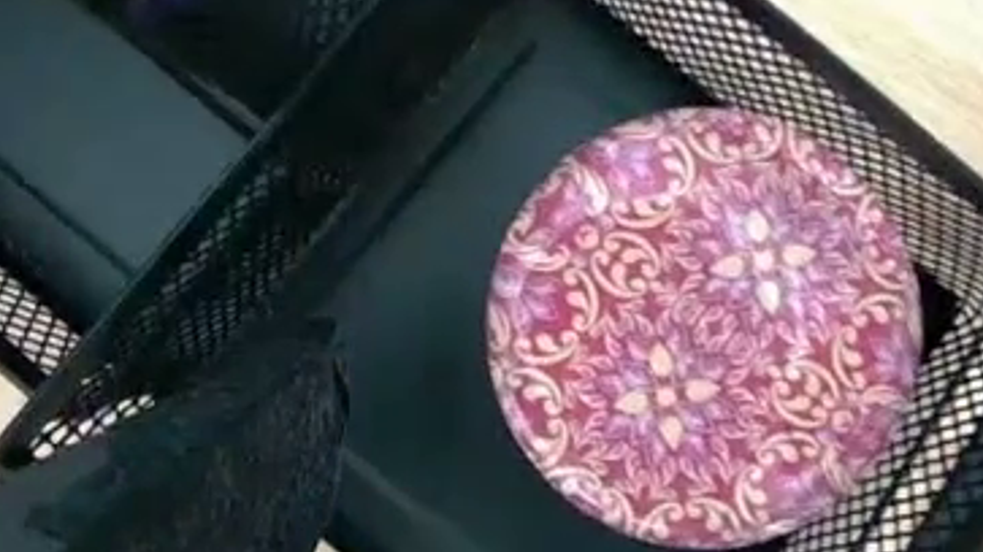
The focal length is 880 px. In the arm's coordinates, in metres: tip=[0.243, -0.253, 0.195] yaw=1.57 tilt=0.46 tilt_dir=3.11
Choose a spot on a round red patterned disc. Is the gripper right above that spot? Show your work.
Round red patterned disc: at (713, 317)
Where the gripper would land: (668, 343)
Gap right in the picture ≈ 0.006 m
Gap up in the picture ≈ 0.004 m
Picture right, in the arm's axes = (cos(yaw), sin(yaw)) = (cos(1.57), sin(1.57)) = (0.001, 1.000)
Picture up, in the arm's axes = (-sin(yaw), cos(yaw)) = (-1.000, 0.001)
Move = gap right * picture right + gap up * picture up = 0.006 * (0.001, 1.000) + 0.004 * (-1.000, 0.001) = (-0.004, 0.006) m
Goal = tip + move = (0.243, -0.253) + (-0.004, 0.006) = (0.239, -0.247) m
Length of the move = sqrt((-0.004)^2 + 0.006^2) = 0.007 m
Lined up (within 0.02 m)? 0.007 < 0.02, so yes
